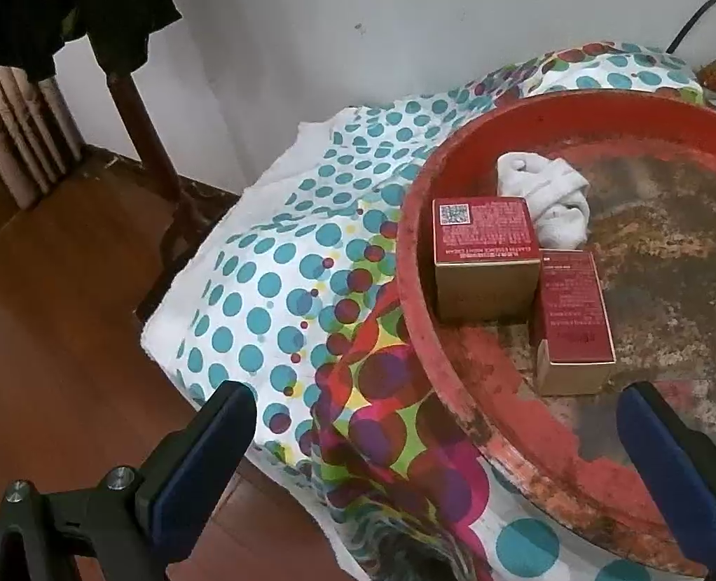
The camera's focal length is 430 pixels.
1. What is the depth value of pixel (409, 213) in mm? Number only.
204
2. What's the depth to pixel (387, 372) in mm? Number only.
197
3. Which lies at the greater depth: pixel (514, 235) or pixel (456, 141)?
pixel (456, 141)
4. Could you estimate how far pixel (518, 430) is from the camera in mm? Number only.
164
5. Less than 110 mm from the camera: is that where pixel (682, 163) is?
Nope
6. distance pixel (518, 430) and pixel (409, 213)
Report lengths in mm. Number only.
112
